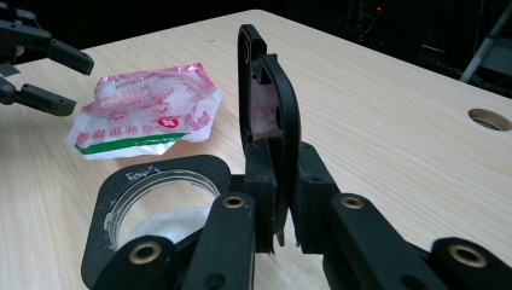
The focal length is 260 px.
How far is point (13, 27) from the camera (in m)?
0.227
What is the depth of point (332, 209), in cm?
7.0
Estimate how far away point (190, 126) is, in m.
0.251
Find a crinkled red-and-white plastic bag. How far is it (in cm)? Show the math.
Location: (153, 106)
Opposite edges: (74, 123), (219, 103)
Size in the image = sqrt((219 - 74)^2 + (123 - 103)^2) = 146 px
True size ≈ 13.8 cm
Distance = focal length * true size / size in the image = 260 * 13.8 / 146 = 24.6 cm
